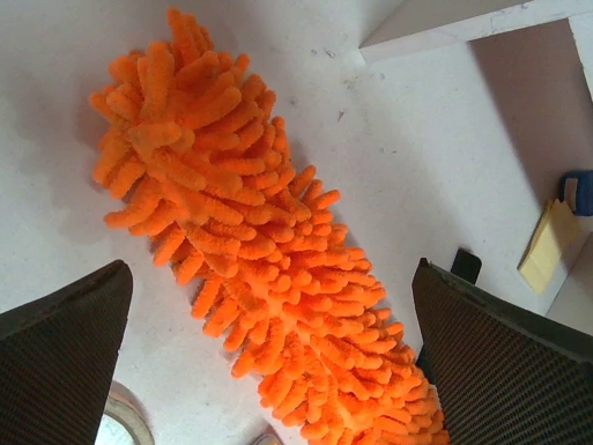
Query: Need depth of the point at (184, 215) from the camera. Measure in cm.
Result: 18.4 cm
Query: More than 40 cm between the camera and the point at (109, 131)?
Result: No
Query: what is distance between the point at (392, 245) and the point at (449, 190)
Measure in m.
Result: 0.067 m
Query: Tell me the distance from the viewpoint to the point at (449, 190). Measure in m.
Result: 0.334 m
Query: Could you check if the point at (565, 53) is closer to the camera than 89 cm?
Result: Yes
